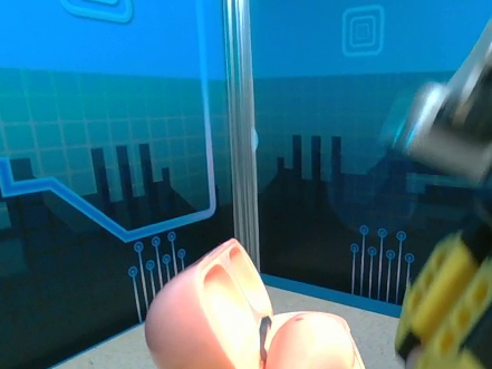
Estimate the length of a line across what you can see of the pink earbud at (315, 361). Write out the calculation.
Actual span ≈ 1.4 cm
Opposite edges: (266, 361), (354, 361)
Span in the image = 354 - 266 = 88 px
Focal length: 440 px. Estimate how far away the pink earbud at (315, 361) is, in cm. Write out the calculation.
Depth = focal length × actual span / span in the image = 440 × 1.4 / 88 = 7.0 cm
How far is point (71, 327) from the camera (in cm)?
66.1
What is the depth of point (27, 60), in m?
0.553
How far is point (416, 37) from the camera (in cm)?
68.2
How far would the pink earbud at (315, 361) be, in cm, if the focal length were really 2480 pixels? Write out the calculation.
Depth = focal length × actual span / span in the image = 2480 × 1.4 / 88 = 39.5 cm
